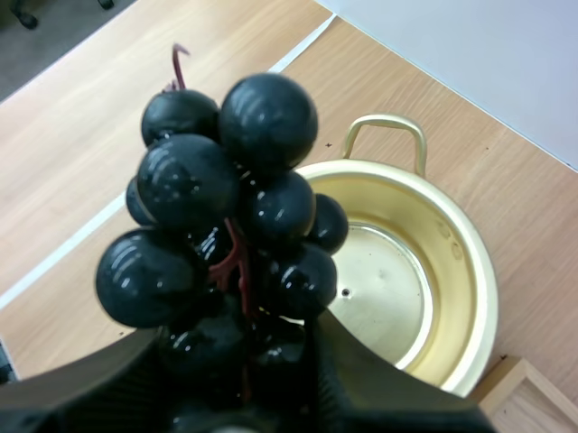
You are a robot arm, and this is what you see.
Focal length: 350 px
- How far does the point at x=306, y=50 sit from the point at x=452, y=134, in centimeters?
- Approx. 17.1 cm
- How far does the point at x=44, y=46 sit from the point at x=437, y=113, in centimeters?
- Approx. 182.5 cm
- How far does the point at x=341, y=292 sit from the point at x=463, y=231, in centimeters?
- Approx. 10.2 cm
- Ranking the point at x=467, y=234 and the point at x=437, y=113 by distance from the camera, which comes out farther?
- The point at x=437, y=113
